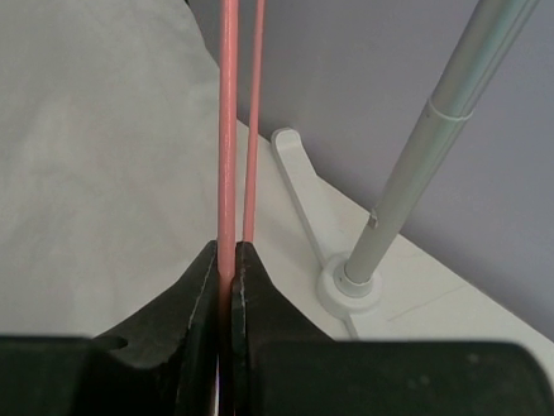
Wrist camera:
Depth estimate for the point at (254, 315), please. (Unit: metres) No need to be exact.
0.09

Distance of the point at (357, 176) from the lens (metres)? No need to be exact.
0.53

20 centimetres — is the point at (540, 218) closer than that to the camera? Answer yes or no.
No

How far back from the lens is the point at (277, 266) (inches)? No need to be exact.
19

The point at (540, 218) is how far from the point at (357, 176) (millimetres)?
180

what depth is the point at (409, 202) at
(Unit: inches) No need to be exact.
13

